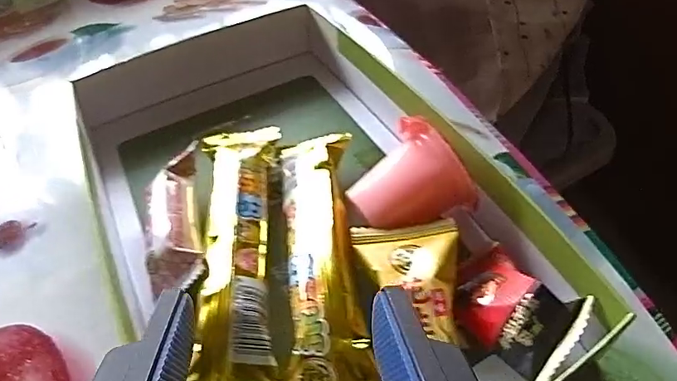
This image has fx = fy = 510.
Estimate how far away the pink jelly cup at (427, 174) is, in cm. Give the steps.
True size ≈ 3.9 cm
Edge pixels: (388, 228), (449, 145)
Size in pixels = √((449 - 388)² + (228 - 145)²) = 103 px
Depth = focal length · true size / size in pixels = 510 · 3.9 / 103 = 19.3 cm
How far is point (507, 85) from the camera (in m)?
0.57
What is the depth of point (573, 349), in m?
0.14
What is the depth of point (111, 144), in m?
0.27
